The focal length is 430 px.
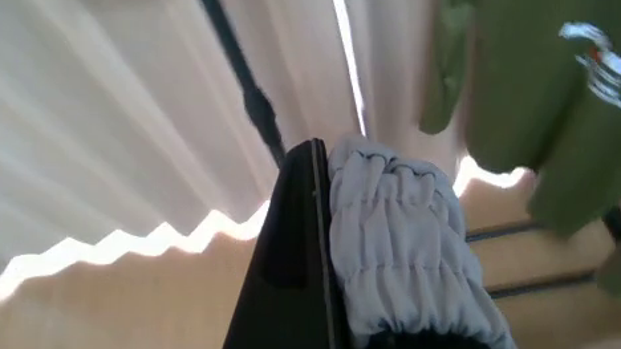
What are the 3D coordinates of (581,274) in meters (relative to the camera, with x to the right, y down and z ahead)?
(0.684, 0.252, 1.122)

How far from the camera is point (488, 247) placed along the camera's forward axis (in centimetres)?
120.9

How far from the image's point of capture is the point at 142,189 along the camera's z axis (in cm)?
119.3

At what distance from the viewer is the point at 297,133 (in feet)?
3.575

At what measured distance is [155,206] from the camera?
4.208ft

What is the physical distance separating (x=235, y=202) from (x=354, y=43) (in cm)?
64.3

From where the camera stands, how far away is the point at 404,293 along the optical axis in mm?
78

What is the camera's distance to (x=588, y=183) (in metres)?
0.676

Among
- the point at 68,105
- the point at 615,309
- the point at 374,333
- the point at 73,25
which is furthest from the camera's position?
the point at 615,309

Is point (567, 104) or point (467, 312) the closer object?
point (467, 312)

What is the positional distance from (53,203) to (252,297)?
52.86 inches

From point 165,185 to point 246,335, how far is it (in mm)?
1199

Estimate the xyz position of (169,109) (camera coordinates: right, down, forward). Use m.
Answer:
(-0.298, -0.136, 0.897)

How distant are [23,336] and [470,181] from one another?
62.95 inches

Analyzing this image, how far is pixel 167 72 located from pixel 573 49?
674mm

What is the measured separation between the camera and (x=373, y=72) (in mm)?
893

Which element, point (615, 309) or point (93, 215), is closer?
point (615, 309)

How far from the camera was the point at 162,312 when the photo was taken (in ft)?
4.613

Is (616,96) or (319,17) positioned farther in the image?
(319,17)

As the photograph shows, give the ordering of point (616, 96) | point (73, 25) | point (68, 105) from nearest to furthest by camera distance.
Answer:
point (616, 96) < point (73, 25) < point (68, 105)

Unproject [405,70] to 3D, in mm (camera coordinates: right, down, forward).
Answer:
(192, -213, 904)

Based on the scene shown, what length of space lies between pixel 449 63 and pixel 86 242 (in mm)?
1306

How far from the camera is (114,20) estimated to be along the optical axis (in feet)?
2.324
